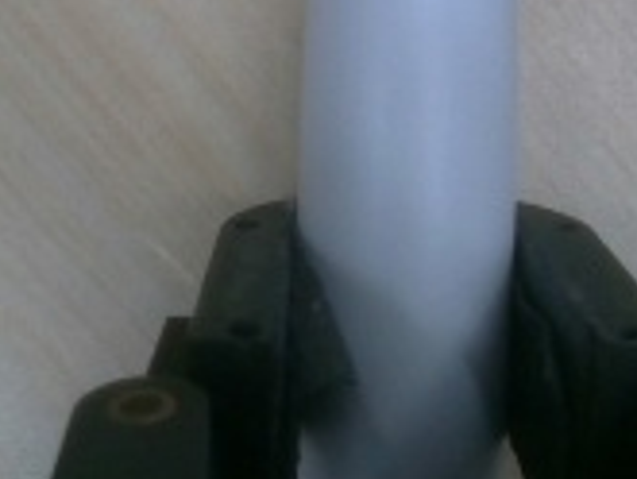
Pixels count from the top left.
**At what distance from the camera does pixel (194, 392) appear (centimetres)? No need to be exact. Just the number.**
7

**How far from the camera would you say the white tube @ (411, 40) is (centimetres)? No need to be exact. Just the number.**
8

